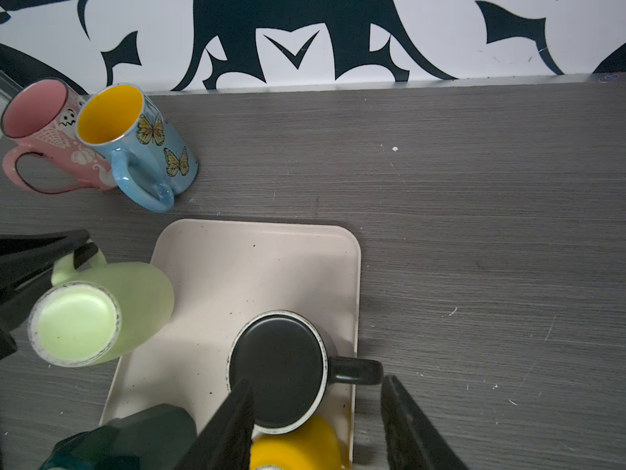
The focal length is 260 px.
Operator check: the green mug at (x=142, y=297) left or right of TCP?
left
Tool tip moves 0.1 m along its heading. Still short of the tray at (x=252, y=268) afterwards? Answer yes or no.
yes
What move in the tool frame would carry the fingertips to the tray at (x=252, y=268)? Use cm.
left by 7.9 cm / down by 9.5 cm / forward by 22.0 cm
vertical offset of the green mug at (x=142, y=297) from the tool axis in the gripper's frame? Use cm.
down by 6.8 cm
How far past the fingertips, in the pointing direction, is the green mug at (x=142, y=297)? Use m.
0.135 m
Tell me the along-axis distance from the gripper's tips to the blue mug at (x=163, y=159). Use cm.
27.9 cm
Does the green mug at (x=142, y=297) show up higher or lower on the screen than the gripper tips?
higher
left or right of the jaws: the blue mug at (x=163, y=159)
left
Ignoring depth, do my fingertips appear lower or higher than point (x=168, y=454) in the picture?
higher
